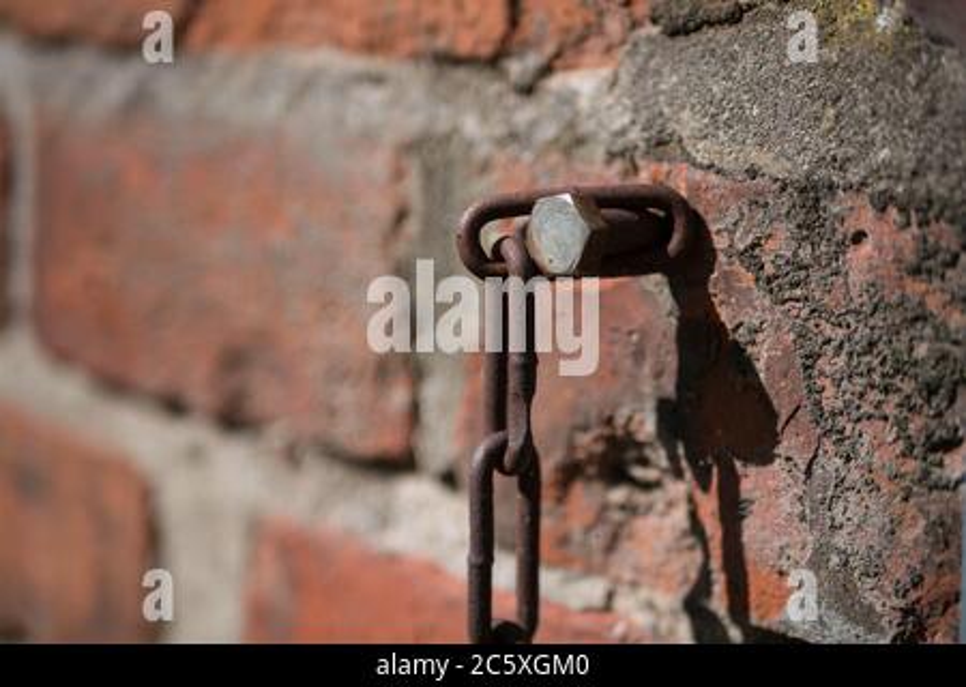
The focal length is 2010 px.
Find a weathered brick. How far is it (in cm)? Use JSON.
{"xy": [372, 597], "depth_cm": 38.2}
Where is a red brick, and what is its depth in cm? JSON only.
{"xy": [634, 432], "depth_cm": 33.1}
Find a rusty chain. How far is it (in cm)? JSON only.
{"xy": [518, 366], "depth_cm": 30.5}
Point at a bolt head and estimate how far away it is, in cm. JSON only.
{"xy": [561, 232], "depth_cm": 29.3}
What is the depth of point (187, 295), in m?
0.430
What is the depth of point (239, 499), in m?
0.420
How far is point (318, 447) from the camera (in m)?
0.398
